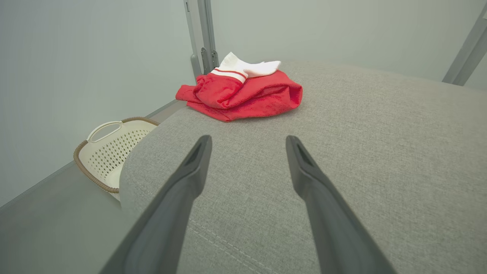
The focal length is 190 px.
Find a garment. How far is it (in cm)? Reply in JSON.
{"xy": [247, 95], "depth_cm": 24.9}
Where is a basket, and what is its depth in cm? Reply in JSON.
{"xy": [110, 148], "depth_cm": 55.0}
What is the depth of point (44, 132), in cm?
47.1
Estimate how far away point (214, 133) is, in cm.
24.3
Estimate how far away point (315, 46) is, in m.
0.68
